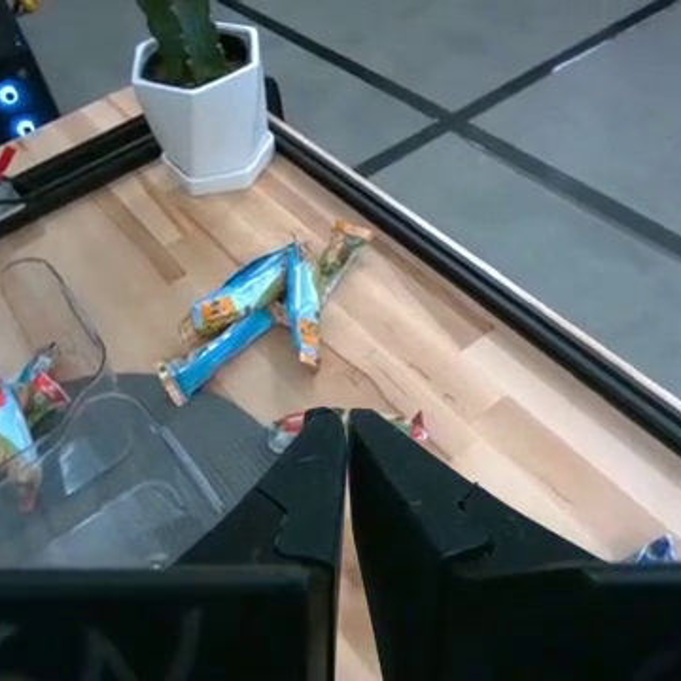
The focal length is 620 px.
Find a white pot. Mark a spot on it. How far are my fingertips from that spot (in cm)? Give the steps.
Where the fingertips would meet: at (357, 440), depth ≈ 10.9 cm
White pot: at (207, 120), depth ≈ 62.1 cm
Forward = object depth - fingertip depth = 62.1 - 10.9 = 51.2 cm
Right of the fingertips ≈ -10.1 cm
Down from the fingertips ≈ -23.5 cm
Distance = √(forward² + right² + down²) = √(51.2² + (-10.1)² + (-23.5)²) = 57.2 cm
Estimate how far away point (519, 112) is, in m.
2.136
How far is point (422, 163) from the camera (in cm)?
202.3
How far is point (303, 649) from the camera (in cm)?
3.5
